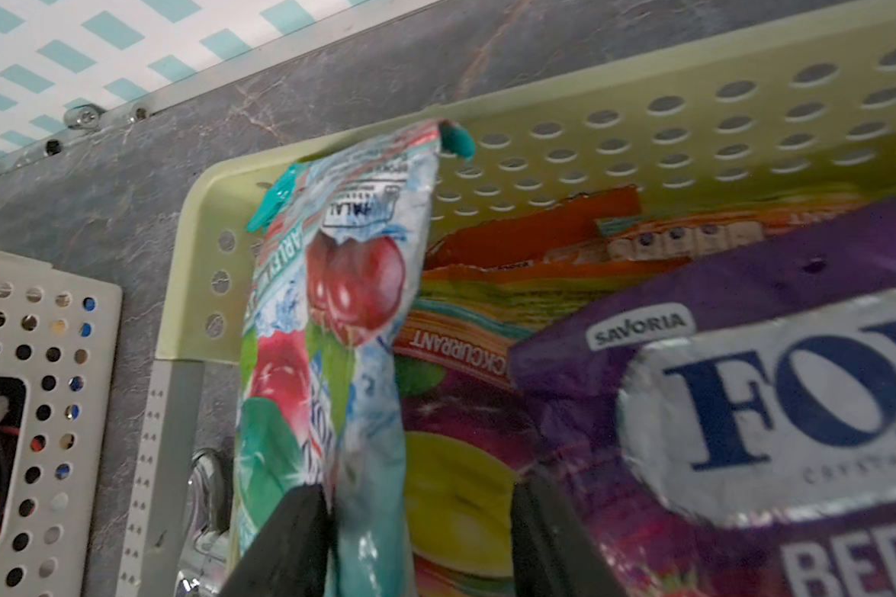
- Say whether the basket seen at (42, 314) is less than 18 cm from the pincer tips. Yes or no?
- No.
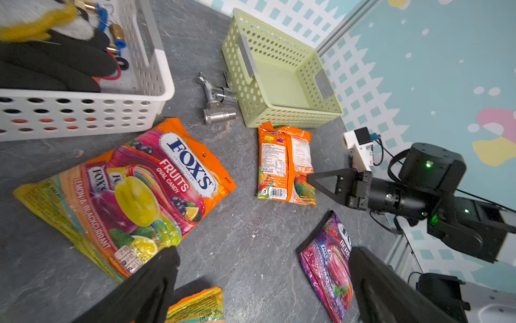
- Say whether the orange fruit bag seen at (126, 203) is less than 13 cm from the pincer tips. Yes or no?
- No.
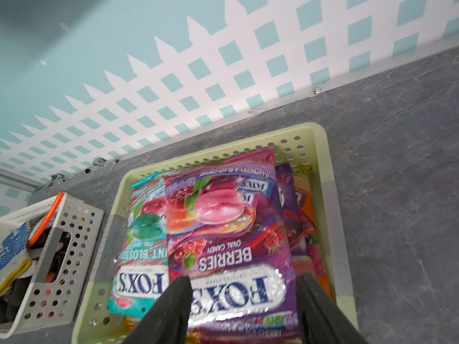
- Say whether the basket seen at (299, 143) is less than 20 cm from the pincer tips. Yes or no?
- Yes.
